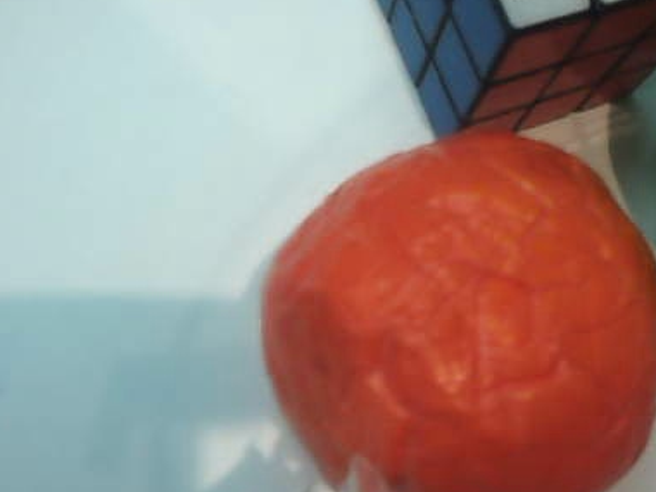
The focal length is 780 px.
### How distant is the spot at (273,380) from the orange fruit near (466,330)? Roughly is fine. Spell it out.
four centimetres

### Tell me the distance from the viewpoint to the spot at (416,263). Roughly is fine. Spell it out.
twelve centimetres

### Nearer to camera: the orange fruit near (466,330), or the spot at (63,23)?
the orange fruit near (466,330)

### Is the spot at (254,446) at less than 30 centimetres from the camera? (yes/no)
yes

